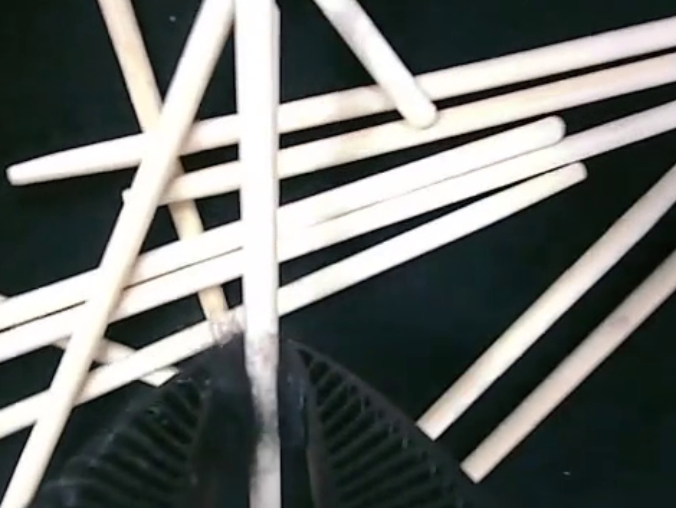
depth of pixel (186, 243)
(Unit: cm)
It's roughly 14.3 cm from the lens.
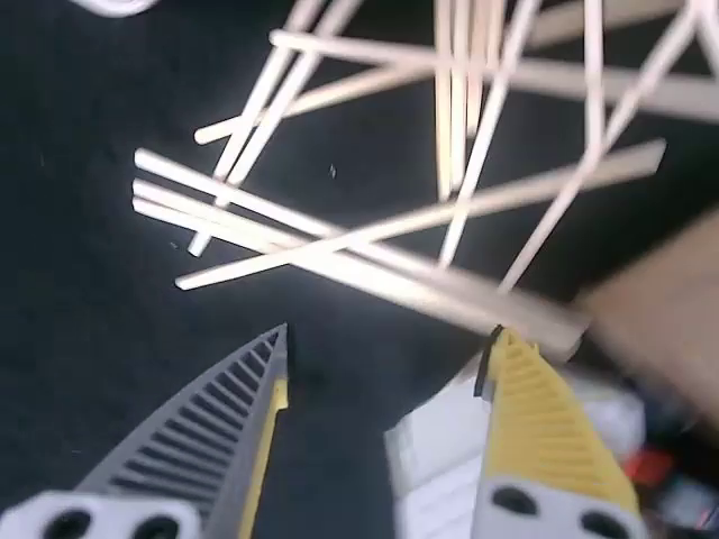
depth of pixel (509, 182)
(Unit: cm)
It's roughly 20.7 cm from the lens.
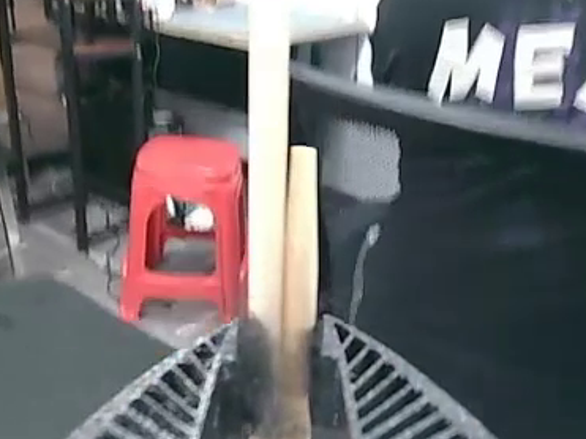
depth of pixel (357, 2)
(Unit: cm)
It's roughly 206.6 cm from the lens.
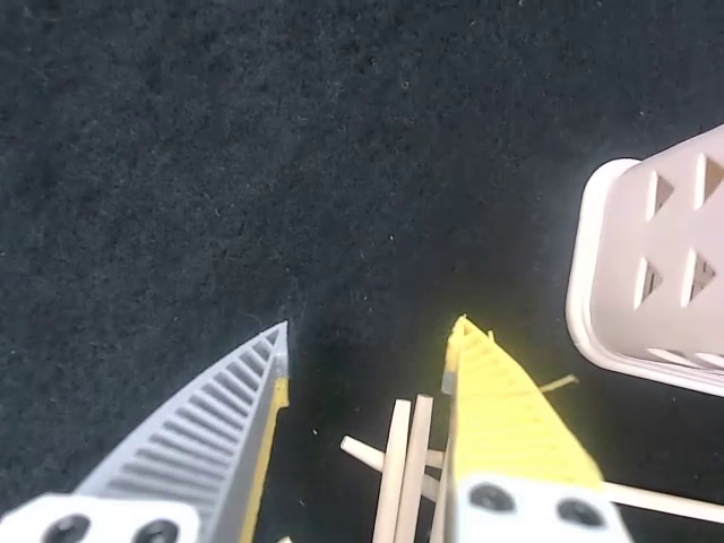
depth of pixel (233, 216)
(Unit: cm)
It's roughly 14.8 cm from the lens.
